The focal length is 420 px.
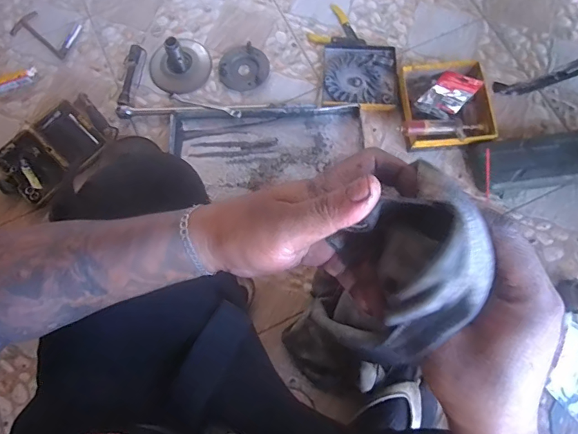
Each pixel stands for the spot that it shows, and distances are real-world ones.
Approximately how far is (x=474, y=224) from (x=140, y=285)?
0.220m

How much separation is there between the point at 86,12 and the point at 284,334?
0.840 meters

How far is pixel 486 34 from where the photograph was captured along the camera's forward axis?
3.073 ft

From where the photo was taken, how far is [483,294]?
0.222 meters

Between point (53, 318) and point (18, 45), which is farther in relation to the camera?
point (18, 45)

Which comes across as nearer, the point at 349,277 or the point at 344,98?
the point at 349,277

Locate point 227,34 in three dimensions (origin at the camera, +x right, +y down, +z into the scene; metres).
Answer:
(-0.141, -0.416, 0.938)

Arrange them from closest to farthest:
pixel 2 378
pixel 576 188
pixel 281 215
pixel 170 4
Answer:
pixel 281 215
pixel 2 378
pixel 576 188
pixel 170 4

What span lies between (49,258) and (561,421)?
0.846 metres

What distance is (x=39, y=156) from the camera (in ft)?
2.737

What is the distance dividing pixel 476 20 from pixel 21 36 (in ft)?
3.349

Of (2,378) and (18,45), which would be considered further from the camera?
(18,45)

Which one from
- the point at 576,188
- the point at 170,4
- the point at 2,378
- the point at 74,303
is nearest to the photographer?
the point at 74,303

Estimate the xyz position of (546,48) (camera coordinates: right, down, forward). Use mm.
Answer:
(560, -369, 936)

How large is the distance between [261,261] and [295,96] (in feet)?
2.316

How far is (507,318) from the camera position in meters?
0.224

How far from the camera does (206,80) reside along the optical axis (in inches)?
35.33

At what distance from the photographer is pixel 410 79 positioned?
2.890 feet

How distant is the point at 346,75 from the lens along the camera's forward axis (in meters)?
0.889

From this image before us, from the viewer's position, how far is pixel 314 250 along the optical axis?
0.984 feet

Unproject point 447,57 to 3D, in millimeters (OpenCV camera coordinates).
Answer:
(340, -344, 914)

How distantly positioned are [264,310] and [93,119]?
527 millimetres

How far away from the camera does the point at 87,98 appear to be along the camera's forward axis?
2.837 ft
